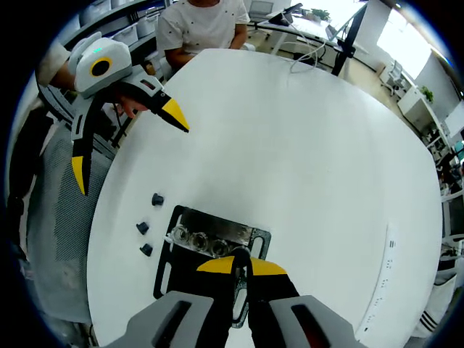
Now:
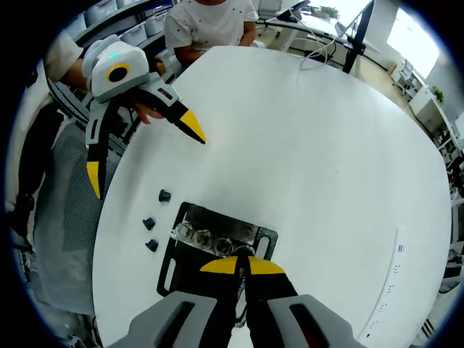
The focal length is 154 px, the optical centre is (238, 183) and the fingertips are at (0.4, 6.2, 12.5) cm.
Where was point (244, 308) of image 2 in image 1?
[243, 308]
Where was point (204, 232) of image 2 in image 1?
[200, 234]
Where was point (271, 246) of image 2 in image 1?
[265, 246]
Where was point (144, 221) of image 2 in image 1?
[138, 225]
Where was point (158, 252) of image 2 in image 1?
[152, 257]
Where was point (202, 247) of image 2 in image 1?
[198, 250]
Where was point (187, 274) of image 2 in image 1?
[184, 276]
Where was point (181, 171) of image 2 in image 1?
[173, 174]
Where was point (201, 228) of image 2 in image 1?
[196, 230]
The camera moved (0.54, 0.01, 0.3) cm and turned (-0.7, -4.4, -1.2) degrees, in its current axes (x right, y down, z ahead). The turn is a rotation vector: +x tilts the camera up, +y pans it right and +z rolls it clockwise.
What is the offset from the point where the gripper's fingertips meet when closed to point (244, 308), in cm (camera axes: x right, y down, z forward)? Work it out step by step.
In image 1: (243, 308)
Lens distortion: too large to triangulate
Estimated depth ≈ 14.4 cm
Right of the camera ≈ 0.7 cm
Down from the camera ≈ 15.5 cm
From the fingertips = (right, down, depth) - fingertips = (0.7, 15.5, 14.4) - (0.4, 6.2, 12.5) = (0.3, 9.3, 1.9) cm
Between the fingers? no
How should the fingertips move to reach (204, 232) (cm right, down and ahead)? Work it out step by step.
In image 1: (200, 234)
Lens distortion: small
Corrected for the turn = (200, 234) rotated by (0.7, 4.4, 1.2) degrees = (211, 230)
Disparity in x = 211 - 204 = 7 px, too small to triangulate
Estimated depth ≈ 14.7 cm
Right of the camera ≈ -3.4 cm
Down from the camera ≈ 4.9 cm
From the fingertips = (right, down, depth) - fingertips = (-3.4, 4.9, 14.7) - (0.4, 6.2, 12.5) = (-3.8, -1.3, 2.2) cm
Between the fingers? no
